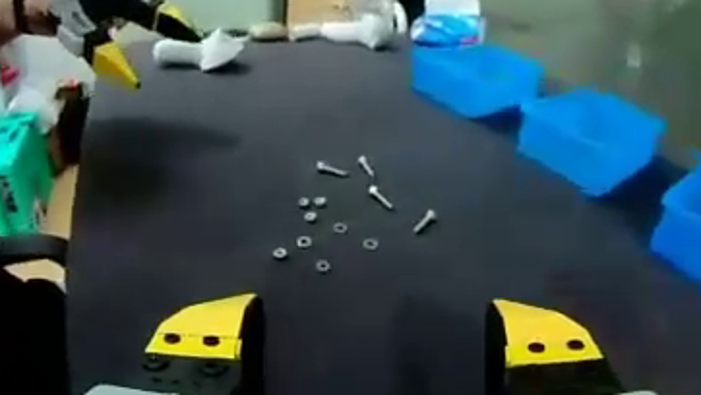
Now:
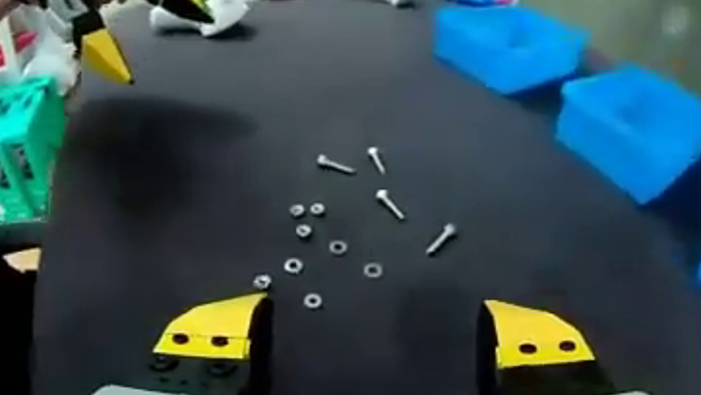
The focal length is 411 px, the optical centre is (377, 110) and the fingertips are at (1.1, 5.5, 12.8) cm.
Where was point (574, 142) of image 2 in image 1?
[533, 151]
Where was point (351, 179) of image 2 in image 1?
[344, 181]
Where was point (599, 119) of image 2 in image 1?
[554, 127]
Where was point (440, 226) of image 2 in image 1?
[423, 211]
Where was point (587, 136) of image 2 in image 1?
[544, 143]
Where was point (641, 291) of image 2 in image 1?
[601, 262]
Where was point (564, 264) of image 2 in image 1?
[533, 248]
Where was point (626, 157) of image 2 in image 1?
[579, 158]
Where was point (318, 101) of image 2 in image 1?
[311, 123]
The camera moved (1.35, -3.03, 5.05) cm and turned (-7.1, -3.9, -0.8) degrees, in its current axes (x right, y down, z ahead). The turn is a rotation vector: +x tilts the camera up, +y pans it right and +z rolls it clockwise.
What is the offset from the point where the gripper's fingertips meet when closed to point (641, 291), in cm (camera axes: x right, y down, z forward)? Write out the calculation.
Same point in image 1: (601, 262)
Lens distortion: too large to triangulate
Estimated depth ~ 20.2 cm
Right of the camera ~ 16.7 cm
Down from the camera ~ 11.5 cm
From the fingertips = (right, down, depth) - fingertips = (16.7, 11.5, 20.2) - (1.1, 5.5, 12.8) = (15.6, 6.0, 7.4) cm
If I closed now, would that point be between the fingertips? no
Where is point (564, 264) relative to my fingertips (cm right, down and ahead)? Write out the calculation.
Same point in image 1: (533, 248)
Lens distortion: too large to triangulate
Estimated depth ~ 22.5 cm
Right of the camera ~ 11.7 cm
Down from the camera ~ 9.6 cm
From the fingertips = (right, down, depth) - fingertips = (11.7, 9.6, 22.5) - (1.1, 5.5, 12.8) = (10.6, 4.1, 9.7) cm
If I closed now, would that point be between the fingertips? no
